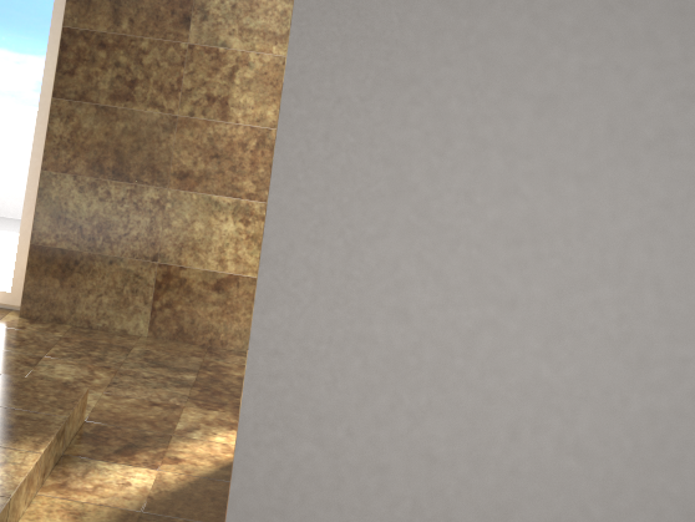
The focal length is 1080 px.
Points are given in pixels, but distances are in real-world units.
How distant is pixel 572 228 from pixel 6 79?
1942 centimetres

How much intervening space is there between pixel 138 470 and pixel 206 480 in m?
0.23

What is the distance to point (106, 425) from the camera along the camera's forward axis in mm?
4261

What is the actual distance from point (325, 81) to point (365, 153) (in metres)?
0.11

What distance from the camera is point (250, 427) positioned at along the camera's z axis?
1541mm

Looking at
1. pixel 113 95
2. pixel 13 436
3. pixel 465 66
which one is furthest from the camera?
pixel 113 95

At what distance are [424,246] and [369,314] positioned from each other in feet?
0.38

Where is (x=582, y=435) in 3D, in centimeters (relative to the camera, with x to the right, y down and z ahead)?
(30, 21, 155)

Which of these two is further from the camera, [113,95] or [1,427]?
[113,95]

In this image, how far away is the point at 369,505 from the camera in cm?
156

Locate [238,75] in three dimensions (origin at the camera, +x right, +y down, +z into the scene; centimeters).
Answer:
(-53, -88, 522)

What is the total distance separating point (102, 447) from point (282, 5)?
222cm

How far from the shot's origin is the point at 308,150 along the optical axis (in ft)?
4.84

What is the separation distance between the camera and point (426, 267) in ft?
4.94

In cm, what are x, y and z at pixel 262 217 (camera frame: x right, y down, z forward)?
(-41, -20, 535)

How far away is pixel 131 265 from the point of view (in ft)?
17.7

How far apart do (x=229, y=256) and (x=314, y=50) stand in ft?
13.0

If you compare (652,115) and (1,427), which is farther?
(1,427)

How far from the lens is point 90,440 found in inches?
161

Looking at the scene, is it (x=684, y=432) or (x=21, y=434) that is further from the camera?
(x=21, y=434)

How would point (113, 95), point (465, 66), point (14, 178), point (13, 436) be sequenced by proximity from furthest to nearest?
point (14, 178), point (113, 95), point (13, 436), point (465, 66)

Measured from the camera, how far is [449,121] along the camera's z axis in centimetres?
147

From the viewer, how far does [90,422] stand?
4.26m
